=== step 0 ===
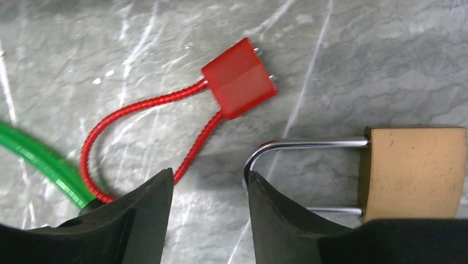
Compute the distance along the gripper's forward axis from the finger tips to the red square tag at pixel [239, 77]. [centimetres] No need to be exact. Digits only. 3
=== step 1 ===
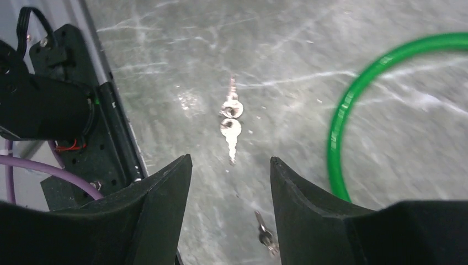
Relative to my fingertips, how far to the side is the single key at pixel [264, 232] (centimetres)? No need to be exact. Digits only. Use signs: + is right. 3
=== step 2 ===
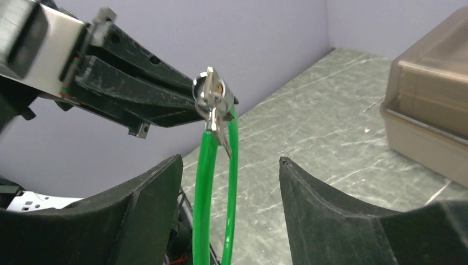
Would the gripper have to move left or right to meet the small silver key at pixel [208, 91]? left
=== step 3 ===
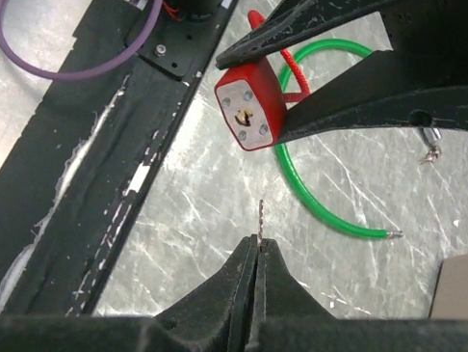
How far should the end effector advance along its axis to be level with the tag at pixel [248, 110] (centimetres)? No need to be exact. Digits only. 6
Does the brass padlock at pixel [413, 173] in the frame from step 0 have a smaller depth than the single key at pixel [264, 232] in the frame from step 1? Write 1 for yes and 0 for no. 1
